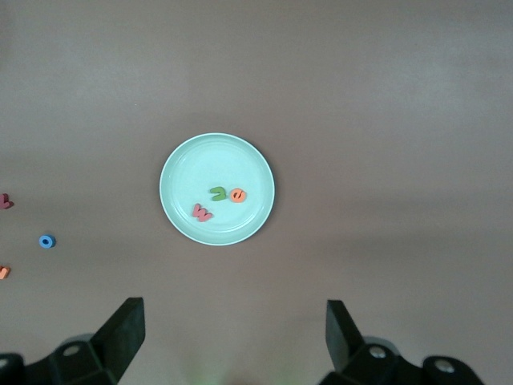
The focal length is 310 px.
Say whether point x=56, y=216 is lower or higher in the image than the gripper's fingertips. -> higher
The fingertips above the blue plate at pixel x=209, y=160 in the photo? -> no
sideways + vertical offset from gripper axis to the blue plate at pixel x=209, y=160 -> left 71mm, up 73mm
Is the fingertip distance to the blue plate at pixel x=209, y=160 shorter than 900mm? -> yes
